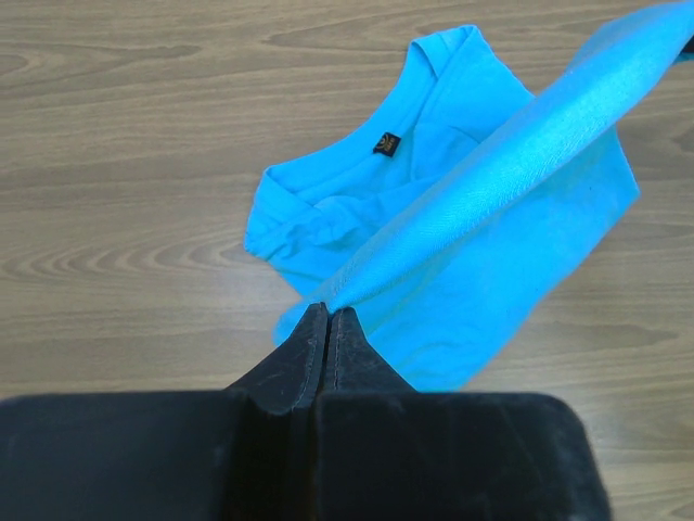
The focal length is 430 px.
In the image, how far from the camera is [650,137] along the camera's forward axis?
32.9cm

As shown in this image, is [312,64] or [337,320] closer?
[337,320]

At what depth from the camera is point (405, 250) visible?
0.139 metres

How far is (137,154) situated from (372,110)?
0.608 feet

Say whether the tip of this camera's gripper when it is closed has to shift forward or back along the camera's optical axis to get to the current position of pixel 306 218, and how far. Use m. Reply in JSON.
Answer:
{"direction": "forward", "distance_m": 0.155}

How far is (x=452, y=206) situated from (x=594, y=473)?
114mm

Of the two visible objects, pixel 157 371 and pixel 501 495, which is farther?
pixel 157 371

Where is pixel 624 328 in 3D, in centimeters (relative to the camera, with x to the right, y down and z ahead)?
(20.8, 4.7, 31.9)

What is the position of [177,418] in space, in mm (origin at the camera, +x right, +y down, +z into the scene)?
(-14, 12, 33)

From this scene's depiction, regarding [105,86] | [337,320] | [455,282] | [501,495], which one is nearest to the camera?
[501,495]

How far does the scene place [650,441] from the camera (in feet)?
1.027

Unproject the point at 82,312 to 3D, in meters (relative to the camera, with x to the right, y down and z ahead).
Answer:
(-0.202, 0.034, 0.317)

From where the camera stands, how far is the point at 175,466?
0.031 meters

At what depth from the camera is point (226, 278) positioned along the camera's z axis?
0.319m

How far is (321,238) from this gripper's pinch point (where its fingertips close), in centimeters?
16.3

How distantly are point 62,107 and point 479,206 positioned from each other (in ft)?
1.129

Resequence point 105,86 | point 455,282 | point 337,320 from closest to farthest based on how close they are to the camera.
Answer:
point 337,320, point 455,282, point 105,86

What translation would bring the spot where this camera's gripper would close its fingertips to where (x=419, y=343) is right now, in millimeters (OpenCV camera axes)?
(56, 39, 157)

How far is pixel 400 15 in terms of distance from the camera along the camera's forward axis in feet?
1.097

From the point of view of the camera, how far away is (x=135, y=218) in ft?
1.058

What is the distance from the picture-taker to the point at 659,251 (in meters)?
0.323

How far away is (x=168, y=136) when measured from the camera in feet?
1.072

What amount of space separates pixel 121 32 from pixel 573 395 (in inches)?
17.65

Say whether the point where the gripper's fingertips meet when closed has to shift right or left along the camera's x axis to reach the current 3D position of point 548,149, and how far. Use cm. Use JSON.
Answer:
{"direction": "right", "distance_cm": 7.2}

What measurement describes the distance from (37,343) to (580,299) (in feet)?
1.351

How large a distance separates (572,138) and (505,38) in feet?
0.789
